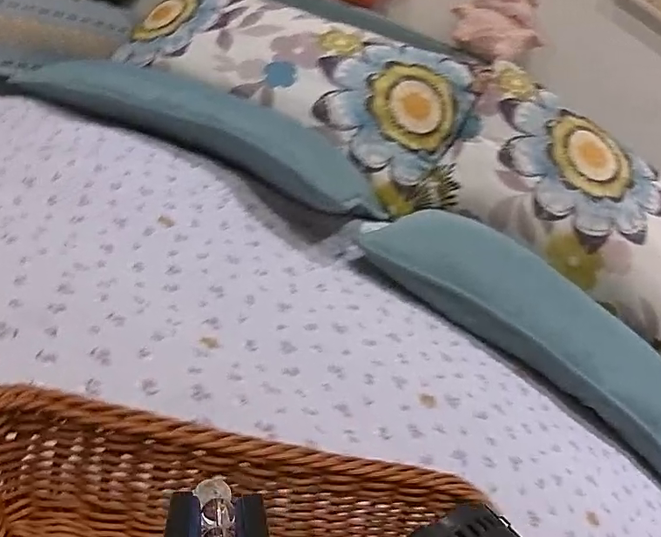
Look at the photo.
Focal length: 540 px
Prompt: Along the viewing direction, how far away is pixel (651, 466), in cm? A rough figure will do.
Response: That's 63 cm.

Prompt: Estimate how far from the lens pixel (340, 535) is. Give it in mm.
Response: Somewhere near 262 mm.

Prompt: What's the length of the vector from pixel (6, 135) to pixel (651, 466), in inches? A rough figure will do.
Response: About 40 in.

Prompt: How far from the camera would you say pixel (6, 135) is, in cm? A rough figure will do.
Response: About 65 cm from the camera.

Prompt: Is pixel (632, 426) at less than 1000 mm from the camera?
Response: yes

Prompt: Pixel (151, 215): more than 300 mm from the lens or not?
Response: yes

